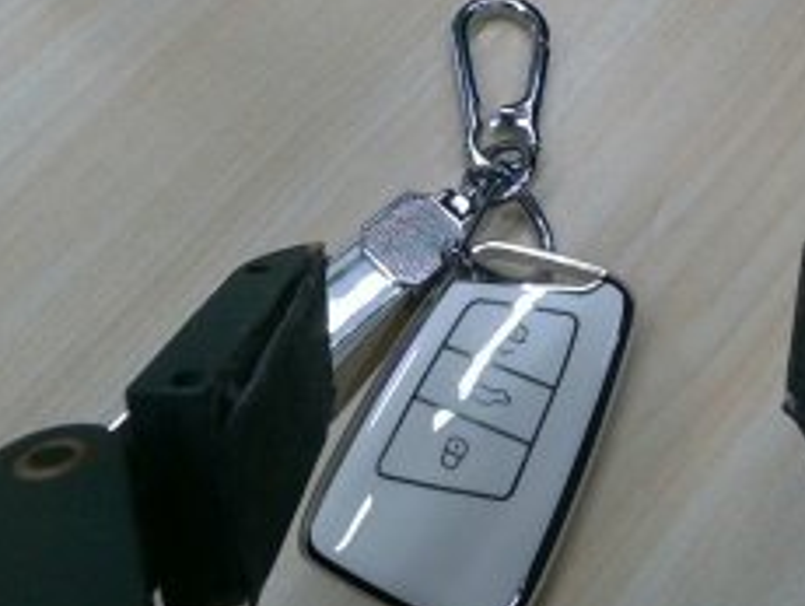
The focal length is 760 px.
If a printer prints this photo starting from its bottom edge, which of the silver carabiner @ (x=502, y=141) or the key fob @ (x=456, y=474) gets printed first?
the key fob
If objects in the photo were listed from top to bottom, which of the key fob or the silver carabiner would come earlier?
the silver carabiner
